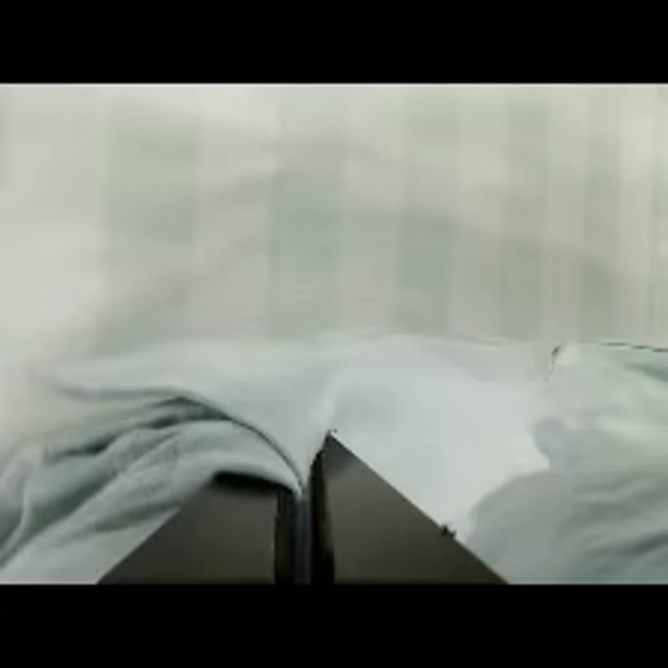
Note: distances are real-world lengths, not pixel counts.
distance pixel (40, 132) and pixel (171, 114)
~5.3 cm.

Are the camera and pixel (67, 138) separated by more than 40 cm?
No.

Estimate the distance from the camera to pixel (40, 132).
~26.6 cm.

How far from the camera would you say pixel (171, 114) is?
~29.1 cm.

